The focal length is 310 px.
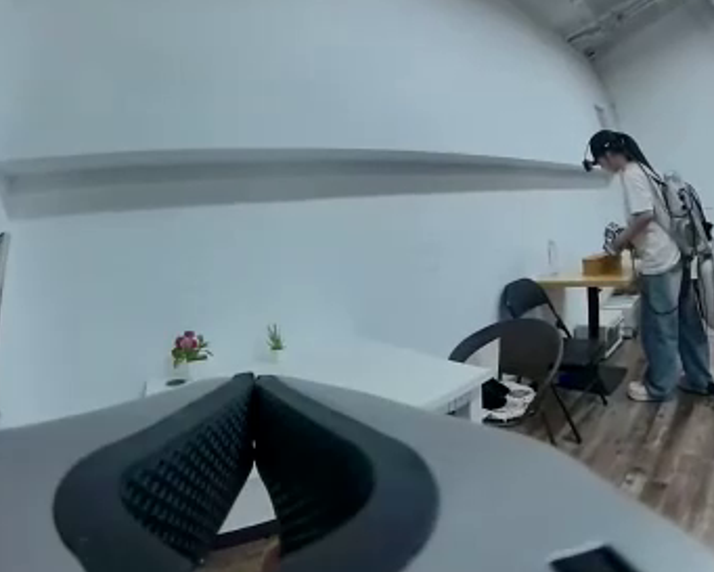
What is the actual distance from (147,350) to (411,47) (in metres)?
1.831

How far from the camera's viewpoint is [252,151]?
38.21 inches

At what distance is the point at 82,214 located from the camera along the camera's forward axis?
0.760 m

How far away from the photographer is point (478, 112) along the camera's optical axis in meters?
1.645

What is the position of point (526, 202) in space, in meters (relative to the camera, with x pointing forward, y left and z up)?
(2.151, -1.186, 0.519)

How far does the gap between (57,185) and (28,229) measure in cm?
18.5

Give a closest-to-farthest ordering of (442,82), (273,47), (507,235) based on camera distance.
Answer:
(273,47), (442,82), (507,235)

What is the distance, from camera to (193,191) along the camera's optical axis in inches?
38.11

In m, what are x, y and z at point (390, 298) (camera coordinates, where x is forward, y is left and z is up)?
(1.476, -0.149, -0.056)

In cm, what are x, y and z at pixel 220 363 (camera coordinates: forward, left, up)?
(107.0, 46.5, -29.3)

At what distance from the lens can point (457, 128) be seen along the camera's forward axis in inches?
59.97

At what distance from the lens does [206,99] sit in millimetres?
840

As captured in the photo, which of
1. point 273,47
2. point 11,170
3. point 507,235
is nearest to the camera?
point 11,170

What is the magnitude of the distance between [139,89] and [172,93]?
0.378 feet

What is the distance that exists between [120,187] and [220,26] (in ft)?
2.411

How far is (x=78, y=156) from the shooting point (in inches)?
25.12

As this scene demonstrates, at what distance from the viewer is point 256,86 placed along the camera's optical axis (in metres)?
0.939

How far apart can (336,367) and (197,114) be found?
93.2 cm

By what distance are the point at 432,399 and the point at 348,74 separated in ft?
3.965

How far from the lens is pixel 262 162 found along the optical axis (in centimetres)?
109.6

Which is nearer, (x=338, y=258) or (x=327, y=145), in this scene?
(x=327, y=145)

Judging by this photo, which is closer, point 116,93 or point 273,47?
point 116,93
